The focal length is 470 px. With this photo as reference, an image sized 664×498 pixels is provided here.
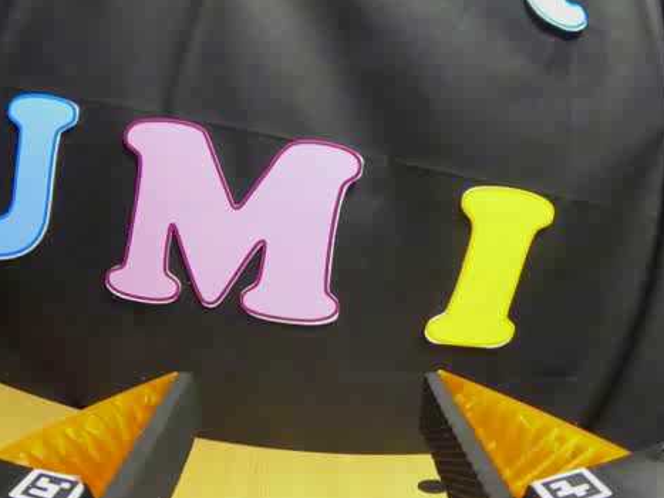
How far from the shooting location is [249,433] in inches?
30.40

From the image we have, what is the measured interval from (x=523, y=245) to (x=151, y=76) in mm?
691

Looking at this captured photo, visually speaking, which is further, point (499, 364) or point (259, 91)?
point (499, 364)

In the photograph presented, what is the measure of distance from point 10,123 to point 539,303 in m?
0.977

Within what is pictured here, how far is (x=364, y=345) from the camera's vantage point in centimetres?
74.3

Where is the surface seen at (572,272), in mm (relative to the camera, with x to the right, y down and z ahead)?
(442, 65, 760)

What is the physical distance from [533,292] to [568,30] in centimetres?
58.3

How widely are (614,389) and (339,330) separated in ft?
1.917

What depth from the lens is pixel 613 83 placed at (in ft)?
2.448

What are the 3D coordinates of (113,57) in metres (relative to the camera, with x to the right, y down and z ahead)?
(-0.349, -0.336, 0.603)

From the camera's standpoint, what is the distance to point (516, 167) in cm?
72.4

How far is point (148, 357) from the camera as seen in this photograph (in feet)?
2.349

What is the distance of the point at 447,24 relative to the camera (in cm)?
68.4

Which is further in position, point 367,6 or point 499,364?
point 499,364

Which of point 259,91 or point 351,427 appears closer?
point 259,91

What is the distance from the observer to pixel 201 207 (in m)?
0.660

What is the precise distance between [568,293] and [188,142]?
72.1 centimetres

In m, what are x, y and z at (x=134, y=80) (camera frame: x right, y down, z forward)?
(-0.309, -0.291, 0.616)

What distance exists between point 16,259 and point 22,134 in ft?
0.791

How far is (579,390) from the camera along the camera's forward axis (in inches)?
31.23

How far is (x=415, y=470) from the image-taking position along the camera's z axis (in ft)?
2.461
